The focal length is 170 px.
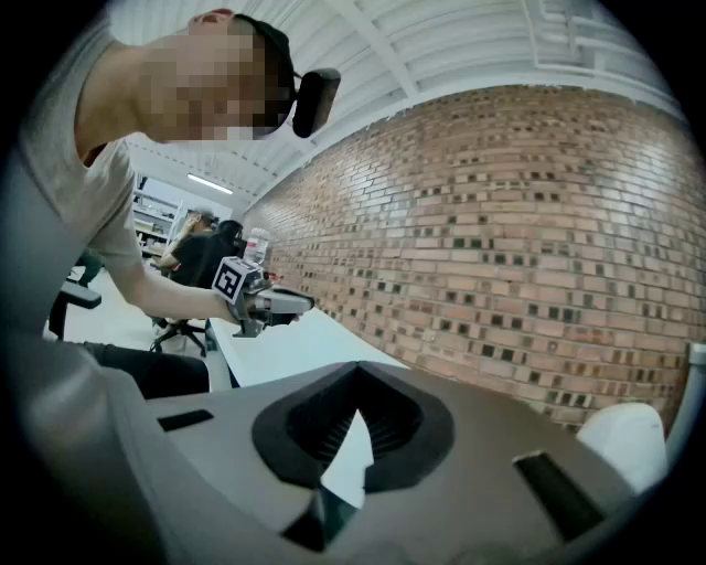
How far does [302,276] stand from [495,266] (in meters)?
1.331

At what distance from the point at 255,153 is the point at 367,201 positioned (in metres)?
3.038

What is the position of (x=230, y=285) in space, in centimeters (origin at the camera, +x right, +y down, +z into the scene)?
(-23.4, 1.2, 27.1)

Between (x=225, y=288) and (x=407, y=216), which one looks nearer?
(x=225, y=288)

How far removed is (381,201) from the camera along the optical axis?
1.002 m

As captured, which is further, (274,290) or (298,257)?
(298,257)

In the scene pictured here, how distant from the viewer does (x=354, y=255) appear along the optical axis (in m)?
1.054

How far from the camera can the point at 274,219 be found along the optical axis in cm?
235.7

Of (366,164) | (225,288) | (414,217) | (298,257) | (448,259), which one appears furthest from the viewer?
(298,257)

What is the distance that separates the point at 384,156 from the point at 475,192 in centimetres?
76.4

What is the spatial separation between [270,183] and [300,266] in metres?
3.099

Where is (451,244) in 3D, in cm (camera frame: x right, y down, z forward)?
(43.9, -15.7, 67.9)

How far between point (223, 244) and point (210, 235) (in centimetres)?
11.2

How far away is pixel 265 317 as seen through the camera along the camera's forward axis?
1.043 feet

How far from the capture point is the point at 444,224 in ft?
2.352

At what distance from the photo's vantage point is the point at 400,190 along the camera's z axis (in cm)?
91.7

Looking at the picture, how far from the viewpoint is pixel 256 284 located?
12.24 inches

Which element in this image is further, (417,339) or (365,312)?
(365,312)

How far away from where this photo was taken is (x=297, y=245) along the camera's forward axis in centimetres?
160.7

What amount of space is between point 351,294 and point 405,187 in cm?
72.9

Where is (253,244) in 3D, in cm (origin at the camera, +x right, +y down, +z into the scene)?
(-117.9, -40.6, 174.6)

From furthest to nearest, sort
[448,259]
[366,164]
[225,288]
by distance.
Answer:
[366,164] > [448,259] > [225,288]

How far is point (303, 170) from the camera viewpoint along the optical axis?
2.070 meters
